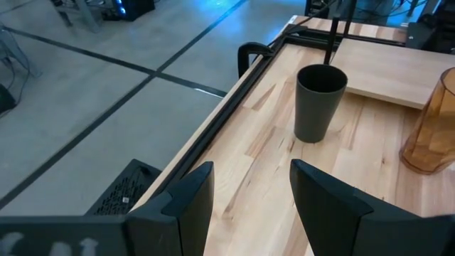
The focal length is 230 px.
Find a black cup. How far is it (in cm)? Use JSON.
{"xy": [321, 79], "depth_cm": 40.2}
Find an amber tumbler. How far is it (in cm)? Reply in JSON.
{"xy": [427, 152], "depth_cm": 35.0}
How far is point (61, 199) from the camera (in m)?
1.393
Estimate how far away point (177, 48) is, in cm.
247.7
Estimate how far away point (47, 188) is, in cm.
145.4
